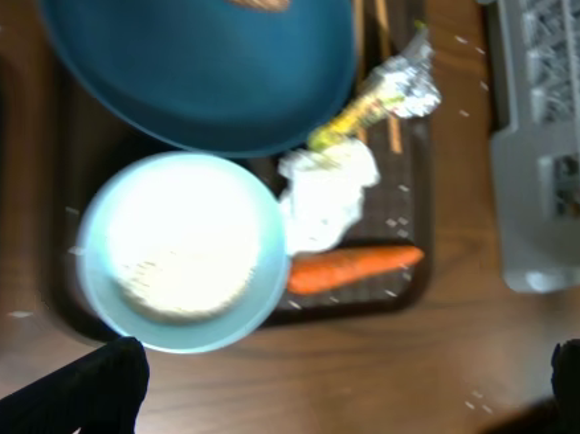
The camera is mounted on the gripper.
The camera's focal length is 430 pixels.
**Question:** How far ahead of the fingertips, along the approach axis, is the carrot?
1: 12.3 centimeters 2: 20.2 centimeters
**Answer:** 2

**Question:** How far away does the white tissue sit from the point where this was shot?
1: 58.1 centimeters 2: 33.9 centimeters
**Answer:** 2

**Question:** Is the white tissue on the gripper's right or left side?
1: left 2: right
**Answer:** 1

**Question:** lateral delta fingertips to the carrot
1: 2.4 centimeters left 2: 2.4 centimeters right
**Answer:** 1

